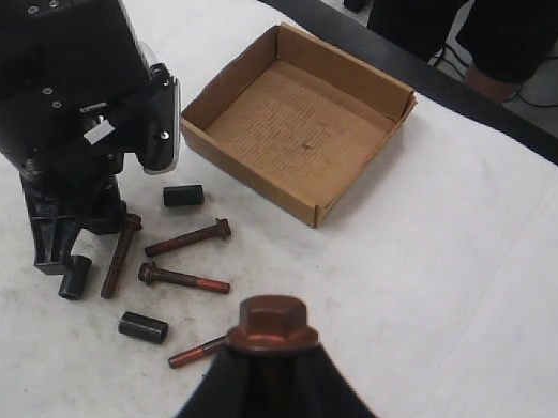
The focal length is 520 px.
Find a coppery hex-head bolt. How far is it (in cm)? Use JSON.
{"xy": [151, 273], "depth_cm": 43.3}
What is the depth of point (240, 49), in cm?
55.5
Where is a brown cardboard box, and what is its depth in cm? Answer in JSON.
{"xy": [295, 118], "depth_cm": 51.4}
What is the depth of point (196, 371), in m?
0.408
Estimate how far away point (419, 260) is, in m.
0.447
